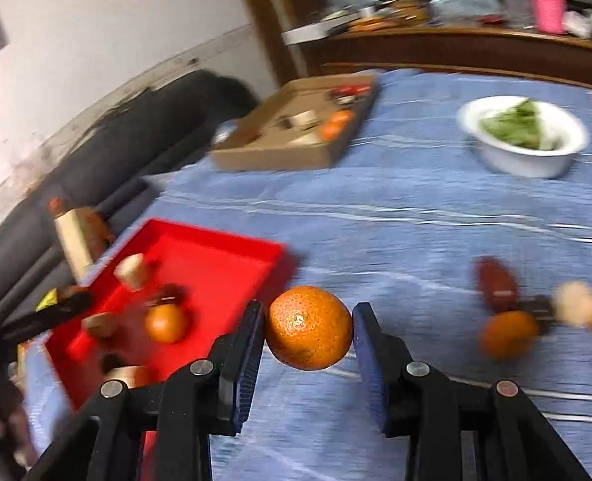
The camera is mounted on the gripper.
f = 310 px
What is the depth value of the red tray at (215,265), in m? 0.315 metres.
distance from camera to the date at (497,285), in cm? 17.1 centimetres.
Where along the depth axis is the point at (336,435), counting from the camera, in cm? 16.0 centimetres.
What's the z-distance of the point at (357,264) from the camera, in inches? 10.1 inches.
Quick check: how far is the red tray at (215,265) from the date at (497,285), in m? 0.262 metres.
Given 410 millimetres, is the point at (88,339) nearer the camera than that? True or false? True.
